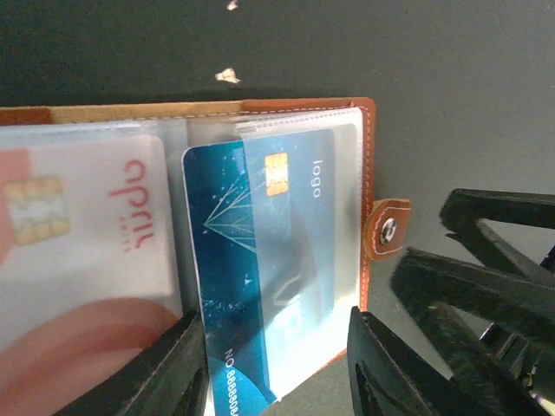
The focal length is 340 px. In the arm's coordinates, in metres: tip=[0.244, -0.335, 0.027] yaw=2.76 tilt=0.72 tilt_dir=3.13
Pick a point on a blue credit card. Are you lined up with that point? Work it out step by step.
Blue credit card: at (261, 199)
Going straight down, the gripper lands at: (263, 317)
Offset right in the picture ~ -0.002 m
Offset up in the picture ~ 0.036 m
Picture right, in the arm's axes = (cos(yaw), sin(yaw)) = (cos(2.76), sin(2.76)) = (-0.928, 0.372)
Picture up, in the arm's axes = (-sin(yaw), cos(yaw)) = (-0.372, -0.928)
Move = offset right * picture right + offset up * picture up = -0.002 * (-0.928, 0.372) + 0.036 * (-0.372, -0.928) = (-0.012, -0.034) m
Goal = tip + move = (0.244, -0.335) + (-0.012, -0.034) = (0.232, -0.369) m
Distance to move = sqrt((-0.012)**2 + (-0.034)**2) = 0.036 m
Lined up (within 0.02 m)? 0.036 >= 0.02, so no
